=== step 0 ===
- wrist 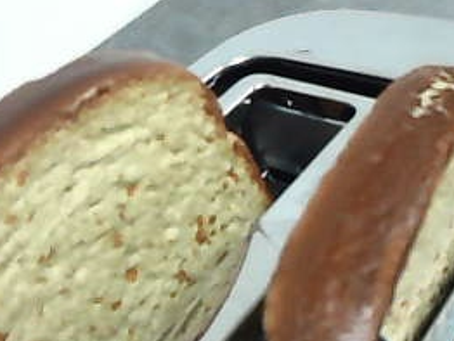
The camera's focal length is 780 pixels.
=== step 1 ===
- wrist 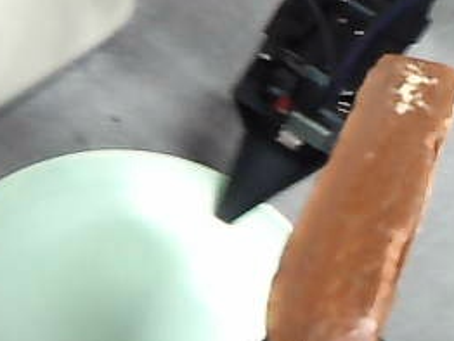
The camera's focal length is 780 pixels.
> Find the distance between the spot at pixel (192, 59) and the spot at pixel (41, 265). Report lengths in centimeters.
17.6 cm
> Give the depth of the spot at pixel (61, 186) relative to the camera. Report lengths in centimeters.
41.5 cm
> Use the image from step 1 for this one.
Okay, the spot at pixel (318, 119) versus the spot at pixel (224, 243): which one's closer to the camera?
the spot at pixel (318, 119)
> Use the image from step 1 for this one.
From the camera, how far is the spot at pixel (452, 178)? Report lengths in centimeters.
48.7 cm
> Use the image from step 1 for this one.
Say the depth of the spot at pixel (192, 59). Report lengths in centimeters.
50.9 cm
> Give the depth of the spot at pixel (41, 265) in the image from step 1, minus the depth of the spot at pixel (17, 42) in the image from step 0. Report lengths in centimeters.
-24.3 cm
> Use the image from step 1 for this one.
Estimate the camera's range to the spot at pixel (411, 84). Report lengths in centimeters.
13.0 cm
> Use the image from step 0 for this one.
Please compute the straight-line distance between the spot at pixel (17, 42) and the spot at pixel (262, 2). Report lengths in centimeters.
20.5 cm
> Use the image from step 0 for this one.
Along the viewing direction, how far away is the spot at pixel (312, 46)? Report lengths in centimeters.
25.5 cm
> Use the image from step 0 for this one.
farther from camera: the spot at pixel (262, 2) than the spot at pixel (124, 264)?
yes
